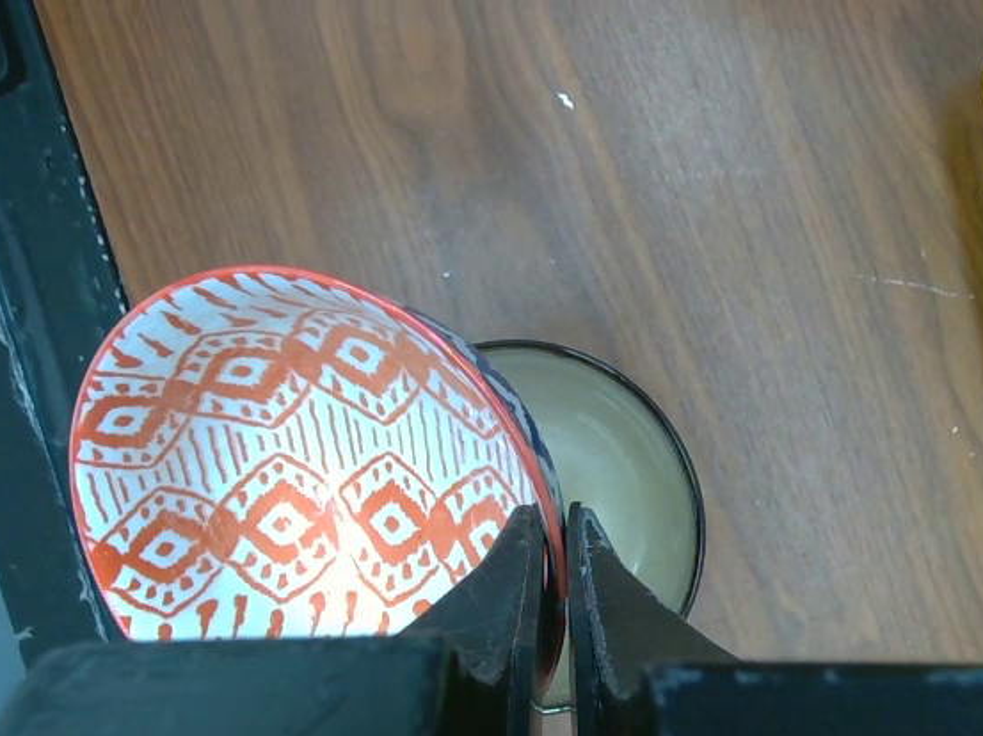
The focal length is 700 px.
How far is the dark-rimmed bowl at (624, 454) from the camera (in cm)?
23.3
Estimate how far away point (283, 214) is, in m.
0.32
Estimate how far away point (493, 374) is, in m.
0.14
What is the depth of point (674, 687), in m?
0.03
